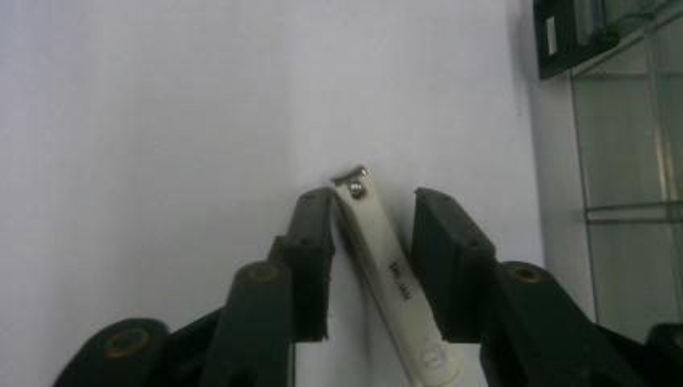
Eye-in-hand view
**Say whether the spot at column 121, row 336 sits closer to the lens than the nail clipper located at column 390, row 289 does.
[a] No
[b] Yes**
b

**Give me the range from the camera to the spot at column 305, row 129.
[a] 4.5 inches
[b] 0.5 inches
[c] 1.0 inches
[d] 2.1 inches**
a

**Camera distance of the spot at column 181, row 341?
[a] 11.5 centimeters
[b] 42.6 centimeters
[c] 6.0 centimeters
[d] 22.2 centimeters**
c

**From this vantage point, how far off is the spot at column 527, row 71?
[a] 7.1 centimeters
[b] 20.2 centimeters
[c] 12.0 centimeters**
c

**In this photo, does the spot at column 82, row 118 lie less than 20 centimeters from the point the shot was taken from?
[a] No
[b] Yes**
b

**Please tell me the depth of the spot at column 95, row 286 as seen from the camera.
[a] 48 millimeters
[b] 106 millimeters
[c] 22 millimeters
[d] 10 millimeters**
b

